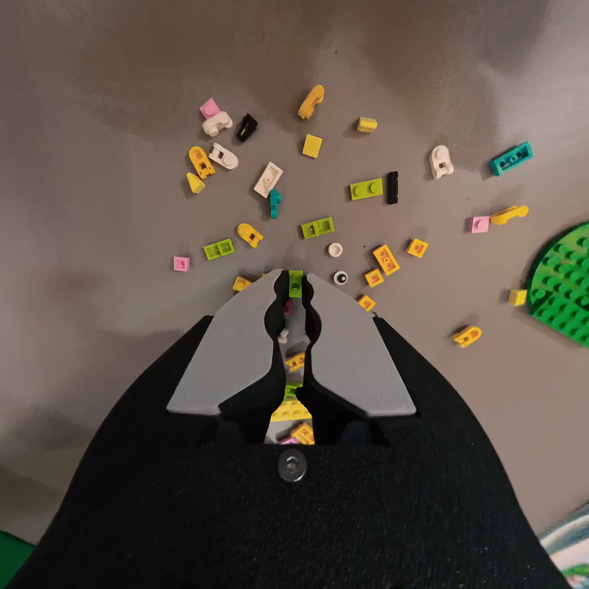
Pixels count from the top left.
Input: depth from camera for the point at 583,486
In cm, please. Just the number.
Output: 18.0
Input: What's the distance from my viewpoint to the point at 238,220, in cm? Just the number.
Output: 13.9
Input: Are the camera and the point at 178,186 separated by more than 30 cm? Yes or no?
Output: no
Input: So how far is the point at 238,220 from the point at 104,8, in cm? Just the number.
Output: 10.9
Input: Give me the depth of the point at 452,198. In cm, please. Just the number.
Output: 13.0
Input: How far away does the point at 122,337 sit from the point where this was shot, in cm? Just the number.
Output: 16.4
